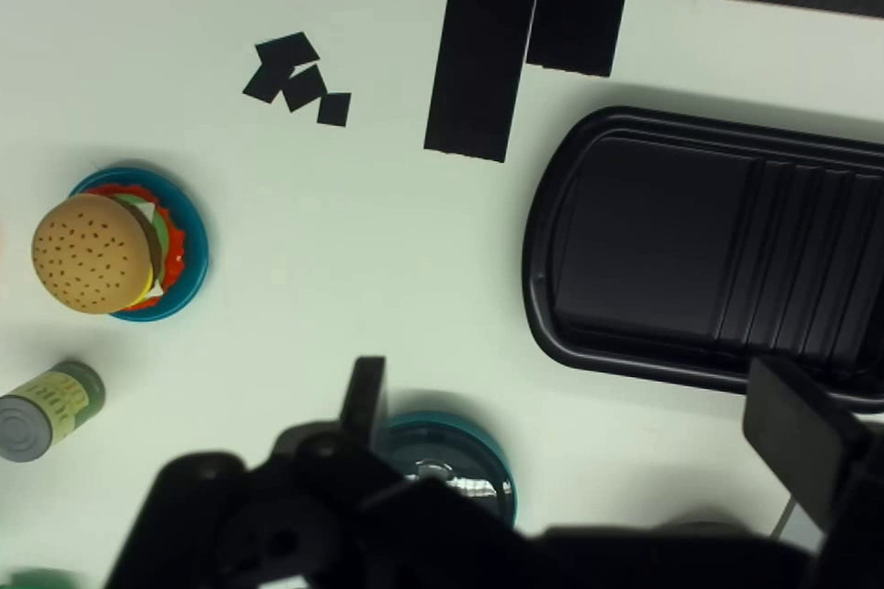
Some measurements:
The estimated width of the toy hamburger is 3.6 in.
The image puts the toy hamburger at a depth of 14.5 in.
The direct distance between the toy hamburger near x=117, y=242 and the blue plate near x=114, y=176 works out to 2.6 in.
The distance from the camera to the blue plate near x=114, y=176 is 16.2 in.
